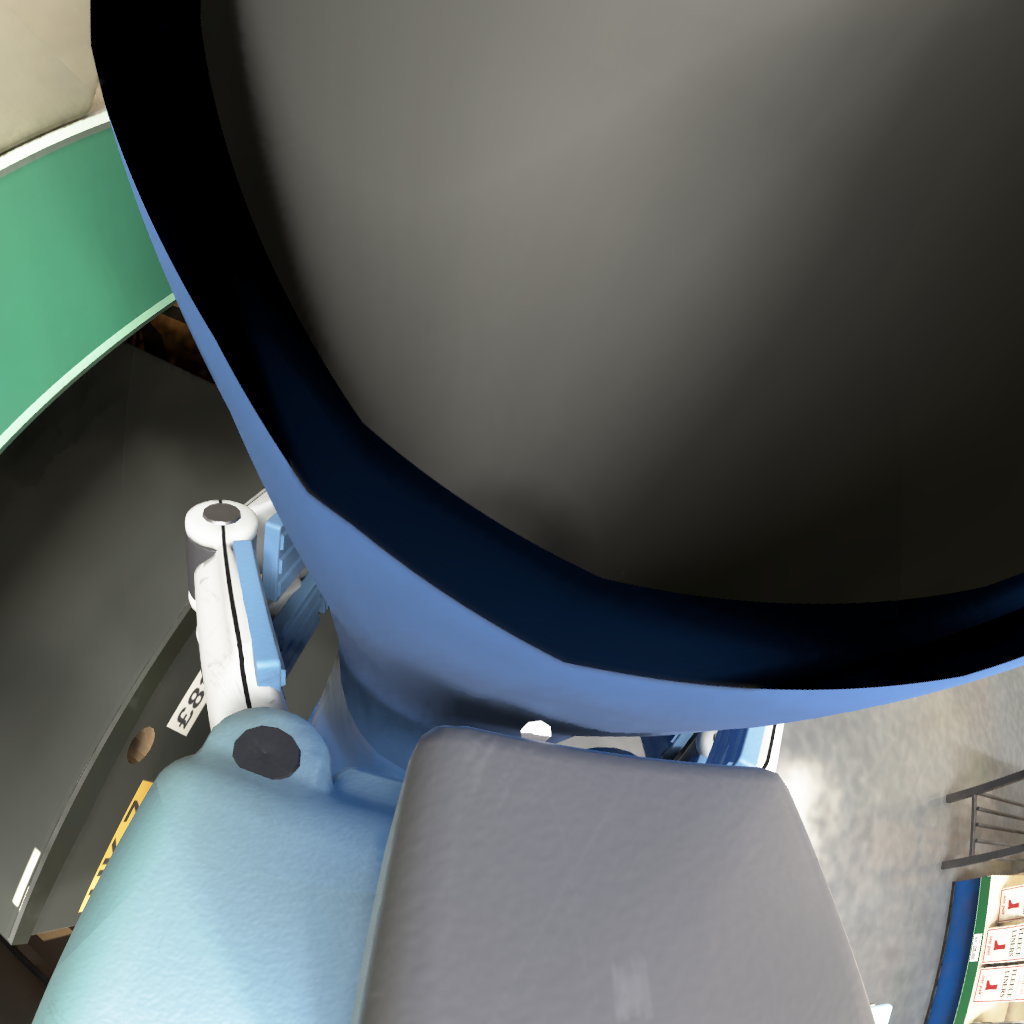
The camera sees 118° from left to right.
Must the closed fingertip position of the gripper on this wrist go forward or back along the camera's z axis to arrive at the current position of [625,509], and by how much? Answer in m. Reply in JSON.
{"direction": "forward", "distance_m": 0.024}

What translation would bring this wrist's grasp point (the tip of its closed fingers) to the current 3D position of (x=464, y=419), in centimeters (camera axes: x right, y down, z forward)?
(-1.4, -4.8, 1.9)

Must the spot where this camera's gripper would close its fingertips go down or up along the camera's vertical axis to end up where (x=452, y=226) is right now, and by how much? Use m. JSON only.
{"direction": "up", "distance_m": 0.082}

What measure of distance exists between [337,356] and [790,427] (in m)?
0.097

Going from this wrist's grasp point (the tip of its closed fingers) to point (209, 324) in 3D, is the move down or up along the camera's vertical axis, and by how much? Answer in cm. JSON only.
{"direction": "up", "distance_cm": 3.0}

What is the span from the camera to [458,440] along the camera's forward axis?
0.574 feet

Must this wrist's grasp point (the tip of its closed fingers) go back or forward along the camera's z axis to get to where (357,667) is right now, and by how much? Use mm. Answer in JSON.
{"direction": "back", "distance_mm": 54}

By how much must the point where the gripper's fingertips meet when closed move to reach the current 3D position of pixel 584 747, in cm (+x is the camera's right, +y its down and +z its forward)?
(16.6, 51.6, 88.2)

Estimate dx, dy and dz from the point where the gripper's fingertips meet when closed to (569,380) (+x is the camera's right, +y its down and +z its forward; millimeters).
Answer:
(22, -62, 17)

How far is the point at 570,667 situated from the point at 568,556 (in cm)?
19.5

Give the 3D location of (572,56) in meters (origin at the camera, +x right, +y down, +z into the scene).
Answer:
(0.014, -0.106, 0.081)

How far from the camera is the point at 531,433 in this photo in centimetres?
18.6

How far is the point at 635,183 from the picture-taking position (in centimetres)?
11.4

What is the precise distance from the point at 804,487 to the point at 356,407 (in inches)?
3.71

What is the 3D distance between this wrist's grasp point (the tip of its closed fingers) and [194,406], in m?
0.212

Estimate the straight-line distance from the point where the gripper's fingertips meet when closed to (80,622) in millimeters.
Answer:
190

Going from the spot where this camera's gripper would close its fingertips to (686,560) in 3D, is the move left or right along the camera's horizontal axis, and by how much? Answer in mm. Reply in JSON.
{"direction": "right", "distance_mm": 49}

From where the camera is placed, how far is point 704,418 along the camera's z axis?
5.38 inches

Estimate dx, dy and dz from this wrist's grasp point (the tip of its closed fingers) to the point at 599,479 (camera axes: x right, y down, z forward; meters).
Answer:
(0.035, -0.029, 0.035)

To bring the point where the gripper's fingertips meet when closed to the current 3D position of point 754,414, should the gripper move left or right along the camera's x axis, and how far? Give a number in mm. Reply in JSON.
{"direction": "right", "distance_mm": 65}
